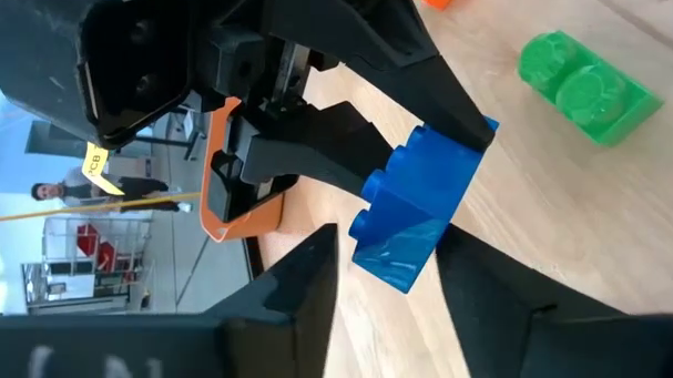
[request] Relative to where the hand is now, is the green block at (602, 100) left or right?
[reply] Should be right.
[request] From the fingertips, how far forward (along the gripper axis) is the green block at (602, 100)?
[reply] The green block at (602, 100): 2.6 in.
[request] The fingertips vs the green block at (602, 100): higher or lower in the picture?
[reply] In the picture, the fingertips appear lower than the green block at (602, 100).
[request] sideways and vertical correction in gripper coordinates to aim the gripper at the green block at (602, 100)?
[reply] Move the gripper 3.9 in right and 1.4 in up.
